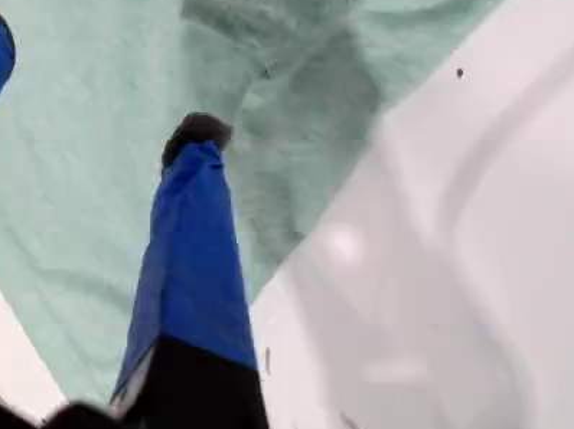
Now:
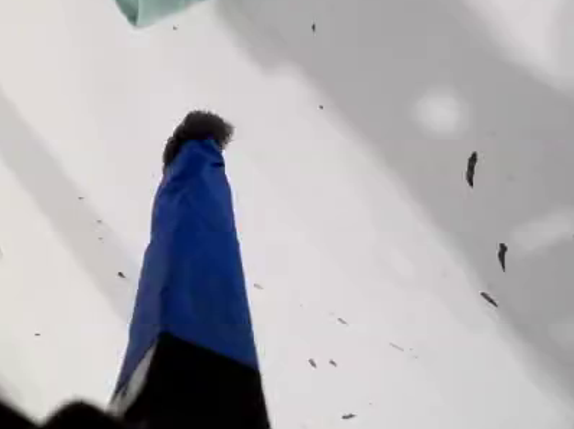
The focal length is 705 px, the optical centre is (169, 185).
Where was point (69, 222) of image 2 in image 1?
out of view
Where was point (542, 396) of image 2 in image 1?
out of view
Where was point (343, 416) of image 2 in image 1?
out of view
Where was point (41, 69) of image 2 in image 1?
out of view
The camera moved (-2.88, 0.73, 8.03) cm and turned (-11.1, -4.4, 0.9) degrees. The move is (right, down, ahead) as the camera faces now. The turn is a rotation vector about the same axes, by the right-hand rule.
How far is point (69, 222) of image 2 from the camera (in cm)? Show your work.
In image 1: out of view, so can't triangulate
Depth by eye ~ 33.3 cm
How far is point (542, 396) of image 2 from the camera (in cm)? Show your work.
In image 1: out of view, so can't triangulate
Depth by eye ~ 23.9 cm
